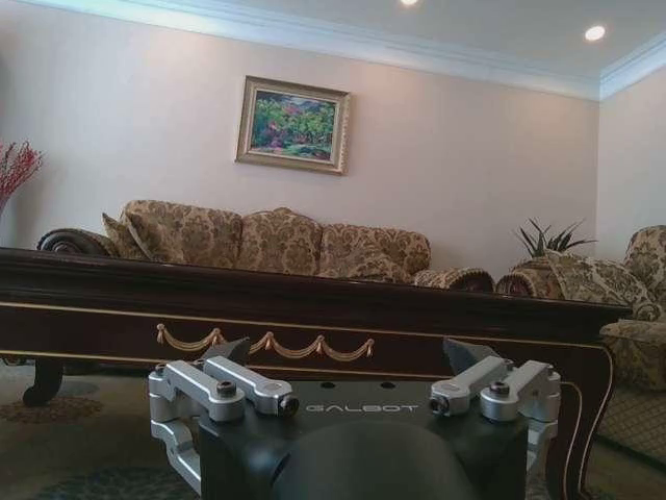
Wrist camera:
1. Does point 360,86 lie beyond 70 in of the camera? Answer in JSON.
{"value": true}
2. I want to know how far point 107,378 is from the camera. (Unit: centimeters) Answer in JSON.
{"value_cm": 185.5}
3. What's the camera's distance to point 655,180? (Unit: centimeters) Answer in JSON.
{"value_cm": 292.3}
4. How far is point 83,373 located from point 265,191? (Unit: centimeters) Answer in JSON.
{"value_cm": 167.8}
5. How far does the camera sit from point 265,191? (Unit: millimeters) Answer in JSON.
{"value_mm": 3015}
